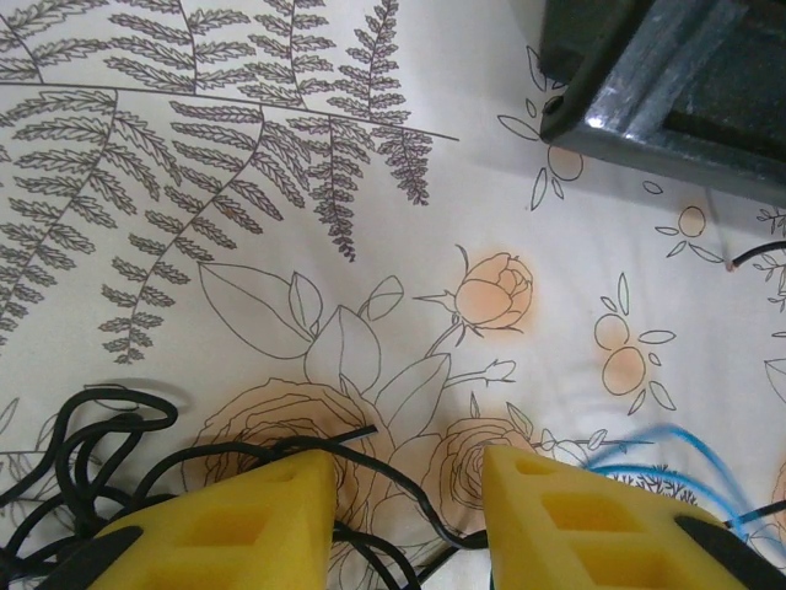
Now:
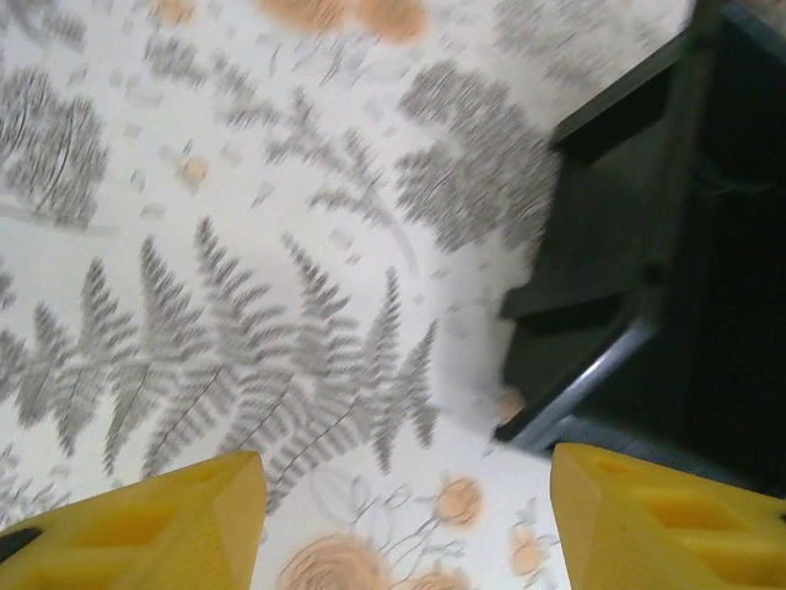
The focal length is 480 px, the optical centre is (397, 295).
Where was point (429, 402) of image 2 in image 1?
[410, 123]
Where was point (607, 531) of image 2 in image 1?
on the gripper
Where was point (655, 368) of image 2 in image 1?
out of view
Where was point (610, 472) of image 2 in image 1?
on the gripper
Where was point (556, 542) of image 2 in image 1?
[671, 338]
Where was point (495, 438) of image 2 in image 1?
[548, 132]
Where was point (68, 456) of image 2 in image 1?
out of view
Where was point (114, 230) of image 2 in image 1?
out of view
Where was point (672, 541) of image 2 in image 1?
on the gripper
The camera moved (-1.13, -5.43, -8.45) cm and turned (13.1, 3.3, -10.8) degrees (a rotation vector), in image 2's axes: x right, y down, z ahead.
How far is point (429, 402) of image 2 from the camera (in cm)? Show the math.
Same point in image 1: (410, 123)
Lens distortion: small
Without the rotation = (410, 123) rotated by (-13.1, -3.3, 10.8) degrees = (403, 241)
Shift in y = 241 − 402 = -161 px
Pixels from centre = 241 − 295 = -54 px
Depth = (focal length × move down − pixels from centre × move ahead) / shift = (480 × (-5.43) − (-54) × (-8.45)) / (-161) = (-2606.4 − 456.3) / (-161) = -3062.7 / (-161) = 19.0 cm
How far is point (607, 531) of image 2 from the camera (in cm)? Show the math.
Same point in image 1: it moves with the camera, so can't triangulate
Estimated depth ≈ 6.9 cm
